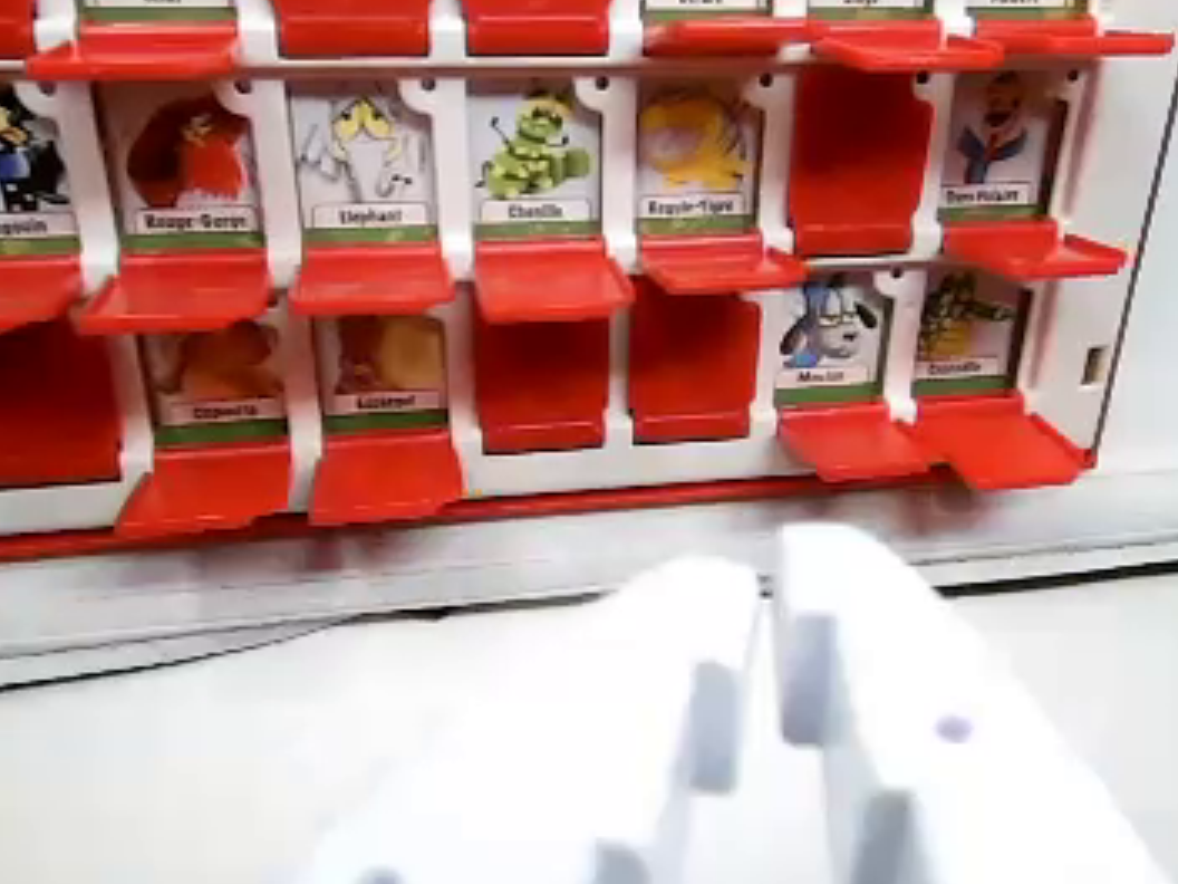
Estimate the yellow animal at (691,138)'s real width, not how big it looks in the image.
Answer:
2.1 cm
